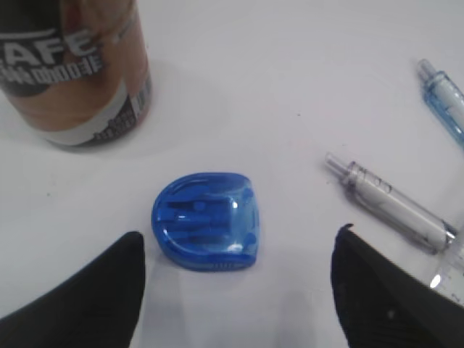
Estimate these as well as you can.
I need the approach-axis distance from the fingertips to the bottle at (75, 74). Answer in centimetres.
The bottle at (75, 74) is 1.7 cm ahead.
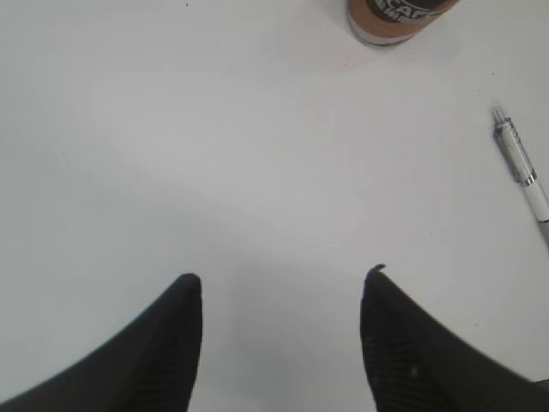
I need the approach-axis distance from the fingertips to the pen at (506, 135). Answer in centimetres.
The pen at (506, 135) is 21.4 cm ahead.
